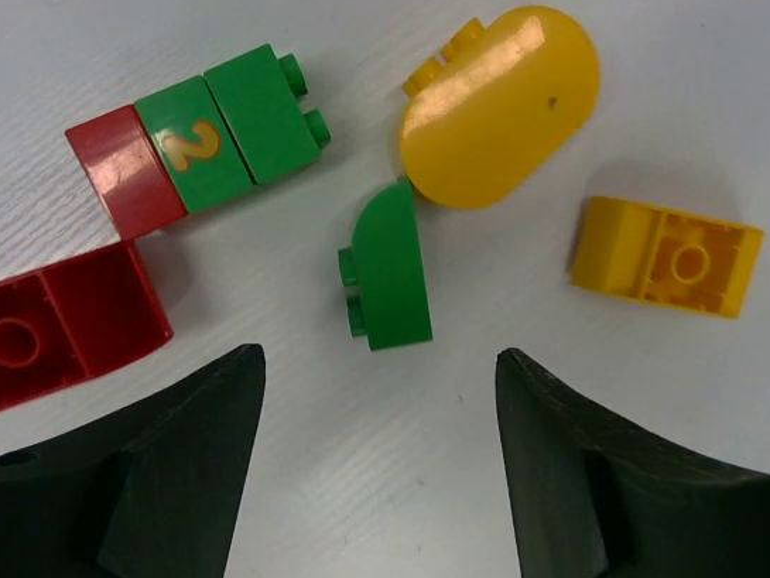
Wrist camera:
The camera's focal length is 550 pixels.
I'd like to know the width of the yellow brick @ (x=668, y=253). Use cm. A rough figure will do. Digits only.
3

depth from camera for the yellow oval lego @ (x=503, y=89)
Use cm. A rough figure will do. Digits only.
15

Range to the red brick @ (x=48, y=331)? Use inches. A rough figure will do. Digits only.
6

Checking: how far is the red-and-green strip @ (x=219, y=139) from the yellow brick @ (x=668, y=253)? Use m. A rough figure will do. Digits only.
0.14

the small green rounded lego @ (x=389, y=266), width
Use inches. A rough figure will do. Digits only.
1

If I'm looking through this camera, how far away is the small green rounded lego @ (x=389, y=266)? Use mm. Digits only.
155

